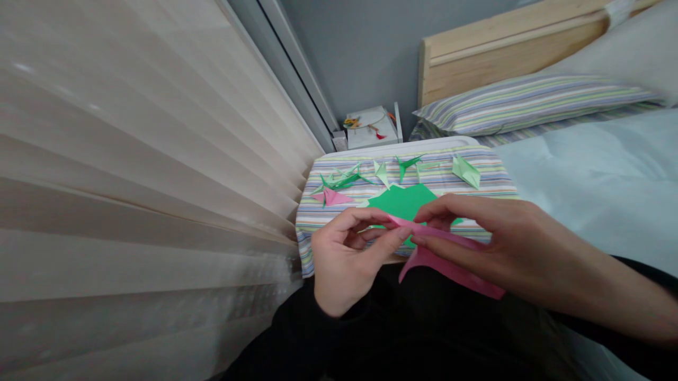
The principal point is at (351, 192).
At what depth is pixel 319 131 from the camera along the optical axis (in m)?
0.845

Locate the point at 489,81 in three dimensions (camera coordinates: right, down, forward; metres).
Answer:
(0.739, -0.791, 0.900)

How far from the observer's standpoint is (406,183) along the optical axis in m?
0.424

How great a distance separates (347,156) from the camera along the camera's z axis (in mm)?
554

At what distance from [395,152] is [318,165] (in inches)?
9.94

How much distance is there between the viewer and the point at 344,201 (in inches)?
16.78

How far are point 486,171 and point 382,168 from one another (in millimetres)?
235

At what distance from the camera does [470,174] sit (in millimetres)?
377

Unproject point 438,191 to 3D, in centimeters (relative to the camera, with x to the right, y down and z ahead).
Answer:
(20.0, -0.4, 38.8)

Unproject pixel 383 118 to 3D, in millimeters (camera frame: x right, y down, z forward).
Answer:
(173, -538, 920)

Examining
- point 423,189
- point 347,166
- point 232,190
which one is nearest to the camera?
point 232,190

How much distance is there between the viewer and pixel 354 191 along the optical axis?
1.444 feet

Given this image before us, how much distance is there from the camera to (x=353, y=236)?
0.186m

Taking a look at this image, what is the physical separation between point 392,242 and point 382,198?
268 mm

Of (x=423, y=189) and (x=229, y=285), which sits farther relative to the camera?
(x=423, y=189)

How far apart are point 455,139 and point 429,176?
8.42 inches

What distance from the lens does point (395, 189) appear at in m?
0.417

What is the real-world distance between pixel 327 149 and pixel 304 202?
55.2 cm

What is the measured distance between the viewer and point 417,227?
0.155m

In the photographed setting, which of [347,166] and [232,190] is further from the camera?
[347,166]

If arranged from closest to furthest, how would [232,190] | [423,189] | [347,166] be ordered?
[232,190], [423,189], [347,166]

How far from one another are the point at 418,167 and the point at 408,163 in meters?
0.030
